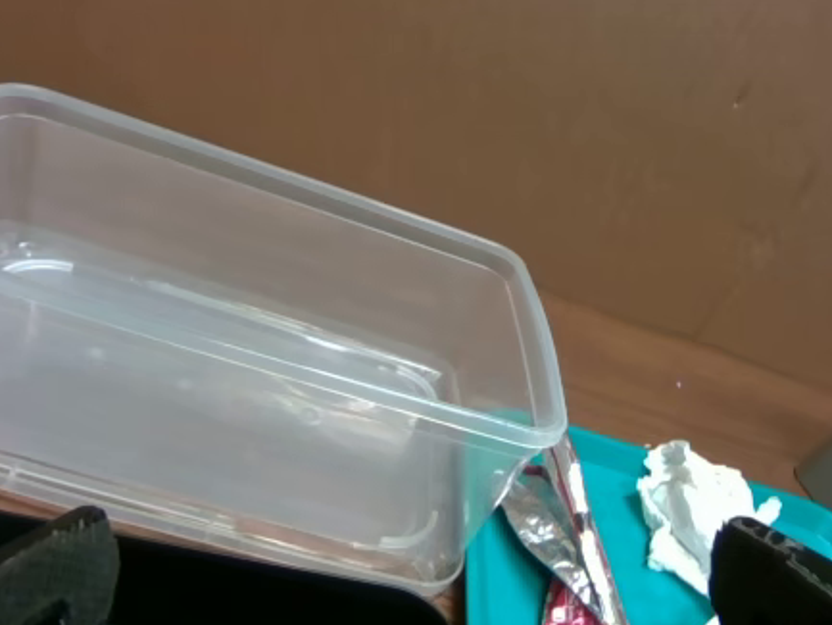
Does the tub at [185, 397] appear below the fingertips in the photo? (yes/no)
no
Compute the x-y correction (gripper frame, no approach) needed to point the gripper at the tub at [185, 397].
left: 9.2cm, then down: 6.5cm
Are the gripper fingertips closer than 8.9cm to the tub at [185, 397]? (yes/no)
no
